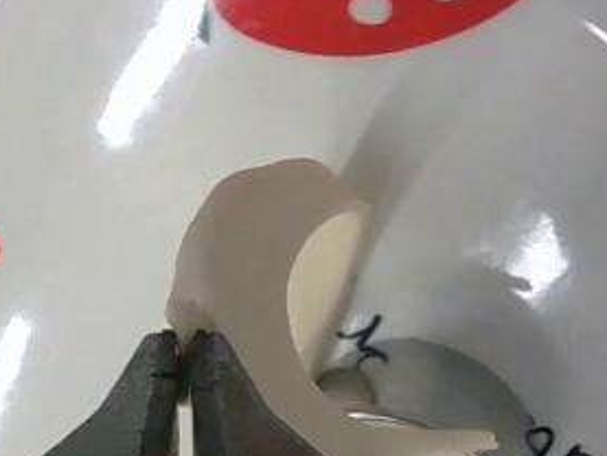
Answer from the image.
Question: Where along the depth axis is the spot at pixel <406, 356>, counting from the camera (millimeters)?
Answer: About 218 millimeters from the camera.

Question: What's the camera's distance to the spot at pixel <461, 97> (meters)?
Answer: The depth is 0.199 meters.

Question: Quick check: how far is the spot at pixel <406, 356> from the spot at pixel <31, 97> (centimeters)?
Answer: I'd say 10.9 centimeters.

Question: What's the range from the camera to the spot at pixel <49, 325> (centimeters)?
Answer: That's 25.1 centimeters.

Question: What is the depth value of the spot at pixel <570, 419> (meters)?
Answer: Looks like 0.217 meters.

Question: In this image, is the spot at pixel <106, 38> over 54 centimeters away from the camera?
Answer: no

